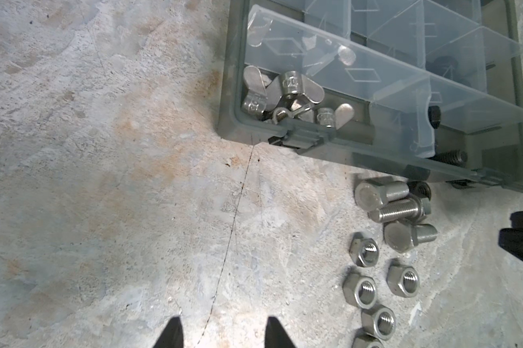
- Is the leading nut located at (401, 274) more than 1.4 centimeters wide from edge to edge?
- yes
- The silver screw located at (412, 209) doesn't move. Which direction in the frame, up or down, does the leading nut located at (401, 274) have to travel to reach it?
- up
